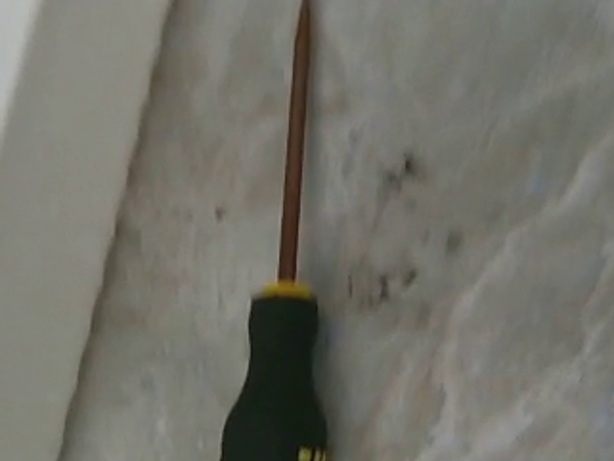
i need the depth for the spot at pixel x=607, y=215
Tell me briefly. 187 millimeters, roughly.
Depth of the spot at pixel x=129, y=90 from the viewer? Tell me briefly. Depth: 231 millimeters.
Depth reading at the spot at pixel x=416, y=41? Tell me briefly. I'd say 221 millimeters.
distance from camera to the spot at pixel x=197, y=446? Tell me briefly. Close to 217 millimeters.
